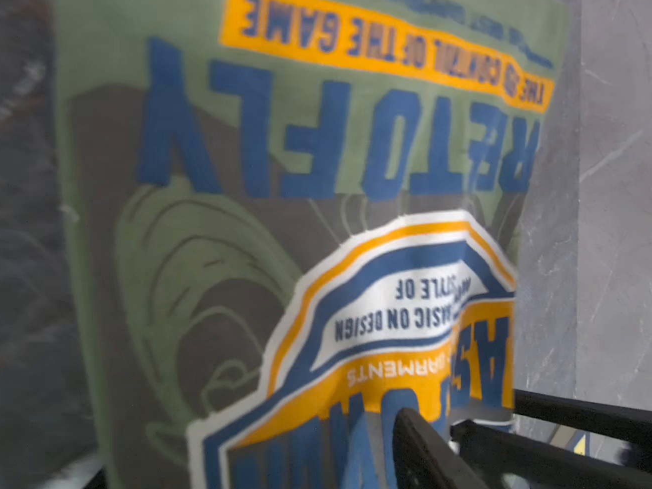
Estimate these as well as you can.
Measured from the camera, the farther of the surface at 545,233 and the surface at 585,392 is the surface at 585,392.
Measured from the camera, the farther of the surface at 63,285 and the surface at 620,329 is the surface at 620,329.
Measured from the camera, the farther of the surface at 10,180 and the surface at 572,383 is the surface at 572,383.
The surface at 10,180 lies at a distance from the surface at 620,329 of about 57 centimeters.
